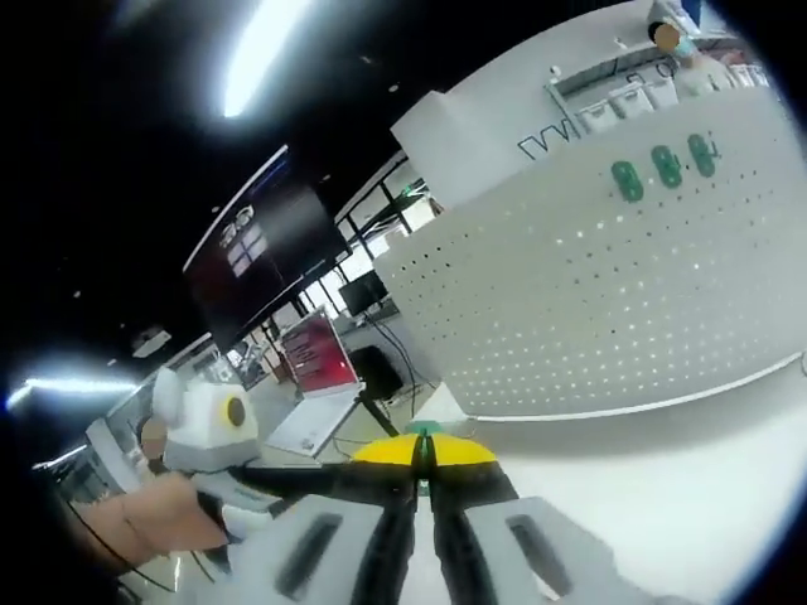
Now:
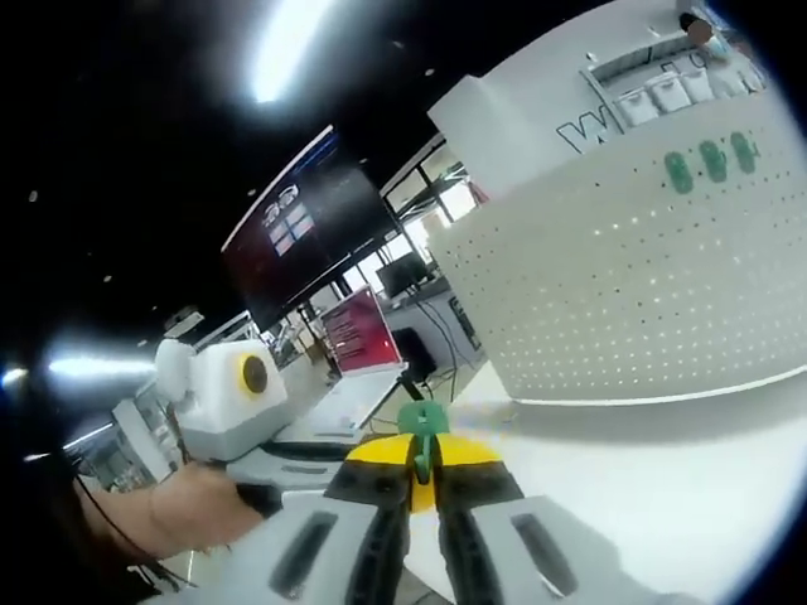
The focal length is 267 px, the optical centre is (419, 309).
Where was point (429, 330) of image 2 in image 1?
[388, 349]
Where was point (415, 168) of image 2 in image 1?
[378, 184]
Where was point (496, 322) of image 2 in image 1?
[445, 341]
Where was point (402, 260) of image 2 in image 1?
[364, 278]
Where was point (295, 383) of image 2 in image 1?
[263, 403]
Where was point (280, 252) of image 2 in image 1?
[237, 274]
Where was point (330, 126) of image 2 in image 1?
[285, 146]
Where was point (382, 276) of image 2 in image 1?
[345, 294]
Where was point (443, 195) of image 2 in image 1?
[405, 212]
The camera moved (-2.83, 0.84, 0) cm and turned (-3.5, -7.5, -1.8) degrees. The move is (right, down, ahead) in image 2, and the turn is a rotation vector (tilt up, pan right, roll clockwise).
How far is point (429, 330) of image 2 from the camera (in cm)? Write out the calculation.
Same point in image 1: (388, 349)
Lens distortion: small
Corrected for the turn = (388, 349) rotated by (3.5, 7.5, 1.8) degrees = (422, 332)
Disparity in x = 422 - 429 = -7 px, too small to triangulate
Estimated depth ≈ 265.7 cm
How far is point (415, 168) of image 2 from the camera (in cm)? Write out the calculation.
Same point in image 1: (378, 184)
Lens distortion: too large to triangulate
Estimated depth ≈ 389.2 cm
